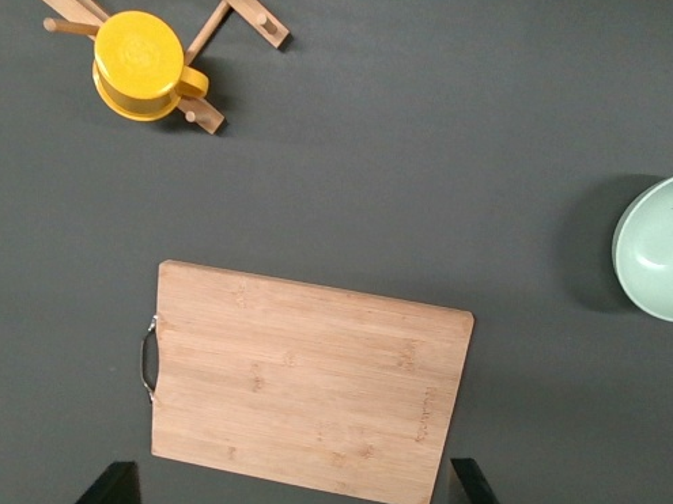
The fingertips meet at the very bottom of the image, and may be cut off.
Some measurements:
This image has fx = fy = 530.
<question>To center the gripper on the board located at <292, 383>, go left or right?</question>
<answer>left</answer>
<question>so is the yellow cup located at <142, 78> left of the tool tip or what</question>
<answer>Yep</answer>
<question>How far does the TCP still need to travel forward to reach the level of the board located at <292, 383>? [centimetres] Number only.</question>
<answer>40.4</answer>
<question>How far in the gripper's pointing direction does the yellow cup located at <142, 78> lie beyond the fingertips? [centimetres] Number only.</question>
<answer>26.8</answer>
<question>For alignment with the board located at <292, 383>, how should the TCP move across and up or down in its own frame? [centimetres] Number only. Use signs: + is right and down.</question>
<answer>[-3.0, 7.0]</answer>
